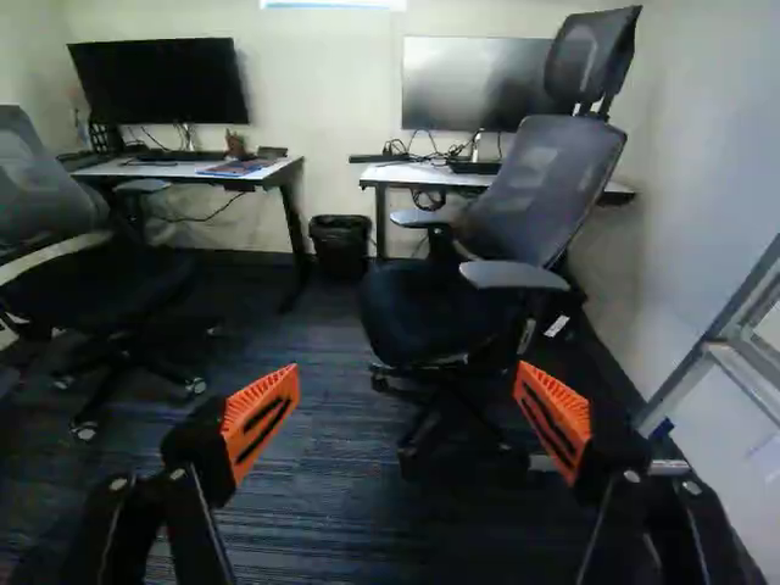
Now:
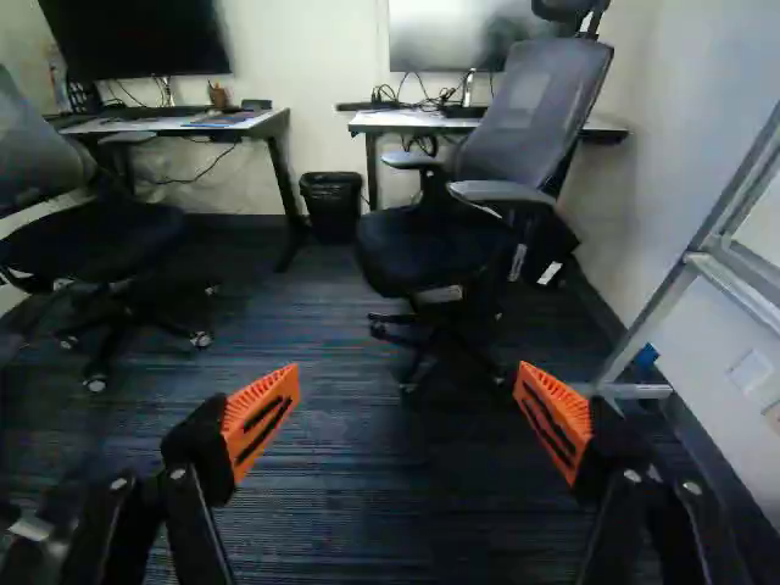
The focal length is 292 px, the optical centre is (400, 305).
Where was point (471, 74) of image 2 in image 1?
[479, 133]
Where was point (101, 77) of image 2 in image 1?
[124, 121]
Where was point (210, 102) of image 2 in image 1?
[227, 149]
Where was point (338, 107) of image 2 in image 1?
[350, 159]
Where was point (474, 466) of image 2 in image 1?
[477, 550]
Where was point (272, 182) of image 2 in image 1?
[282, 222]
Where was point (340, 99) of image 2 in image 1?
[353, 150]
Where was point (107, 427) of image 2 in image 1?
[92, 481]
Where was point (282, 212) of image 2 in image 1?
[289, 250]
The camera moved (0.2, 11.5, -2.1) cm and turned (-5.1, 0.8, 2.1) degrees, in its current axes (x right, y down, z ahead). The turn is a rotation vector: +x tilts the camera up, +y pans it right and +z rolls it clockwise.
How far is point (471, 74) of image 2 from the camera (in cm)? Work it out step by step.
Match in image 1: (479, 133)
Lens distortion: small
With the camera's turn undone = (479, 133) rotated by (5.1, -0.8, -2.1) degrees = (472, 94)
Parallax in y = 94 - 74 = 20 px
Pixels from centre = 94 - 305 = -211 px
Depth = (focal length · move down - pixels from centre · move ahead) / parallax = (292 · 11.5 - (-211) · (-2.1)) / 20 = (3358 - 443.1) / 20 = 2914.9 / 20 = 145.7 cm
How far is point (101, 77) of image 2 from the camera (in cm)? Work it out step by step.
Match in image 1: (124, 121)
Lens distortion: too large to triangulate
Depth by eye ≈ 141.4 cm
